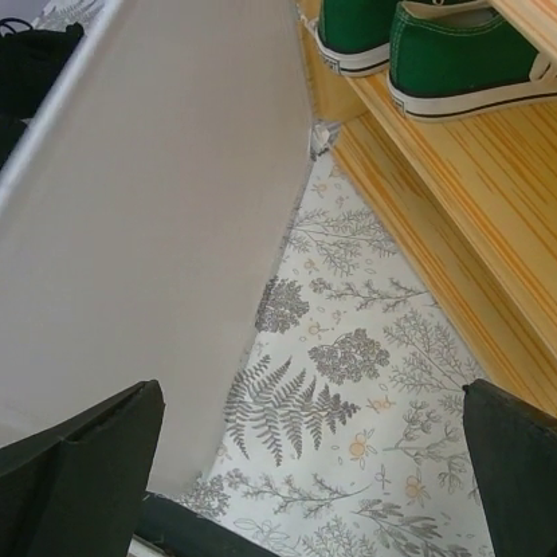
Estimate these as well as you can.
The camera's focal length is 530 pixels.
Input: Looking at the image, how far left or right of the fingertips is the green sneaker near (462, 63) (cm)? Roughly is fine. Spell it out.
Output: right: ten centimetres
